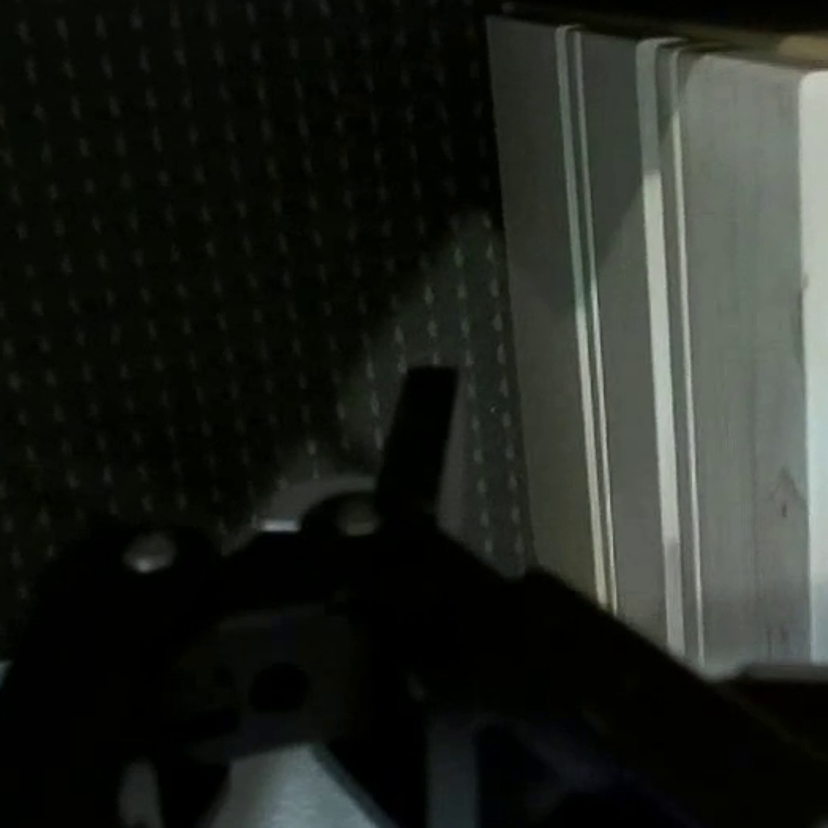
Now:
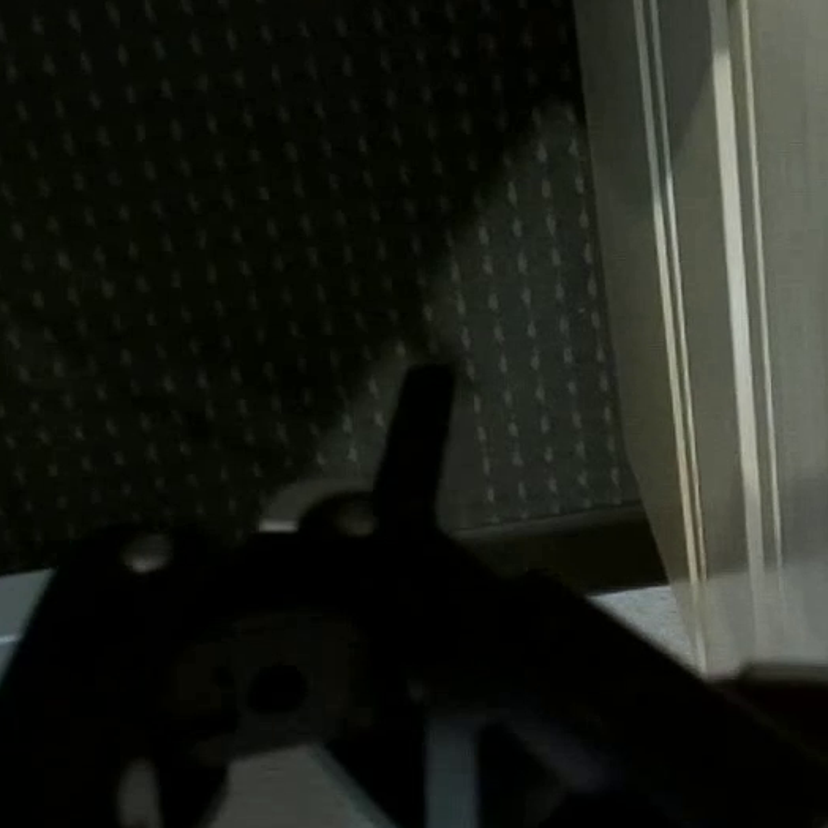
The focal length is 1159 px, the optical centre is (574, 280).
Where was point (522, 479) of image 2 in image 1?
hidden
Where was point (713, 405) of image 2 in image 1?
[635, 499]
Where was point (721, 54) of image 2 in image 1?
[652, 177]
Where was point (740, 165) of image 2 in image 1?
[670, 275]
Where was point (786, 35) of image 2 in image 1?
[720, 163]
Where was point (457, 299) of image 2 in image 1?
[371, 398]
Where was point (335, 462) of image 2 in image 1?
hidden
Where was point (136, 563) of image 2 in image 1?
on the gripper
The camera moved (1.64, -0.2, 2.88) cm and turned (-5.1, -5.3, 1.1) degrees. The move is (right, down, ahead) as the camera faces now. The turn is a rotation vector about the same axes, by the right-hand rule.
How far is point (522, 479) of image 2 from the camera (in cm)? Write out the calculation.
Same point in image 1: hidden, so can't triangulate
Depth by eye ≈ 96.0 cm
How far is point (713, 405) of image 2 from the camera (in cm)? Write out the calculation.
Same point in image 1: (635, 499)
Lens distortion: small
Corrected for the turn = (635, 499) rotated by (5.1, 5.3, -1.1) degrees = (745, 393)
Shift in x = 745 - 713 = 32 px
Pixels from centre = 745 - 574 = 171 px
Depth = (focal length · move right - pixels from centre · move ahead) / shift = (1159 · 1.64 - 171 · 2.88) / 32 = (1900.76 - 492.48) / 32 = 1408.28 / 32 = 44.0 cm
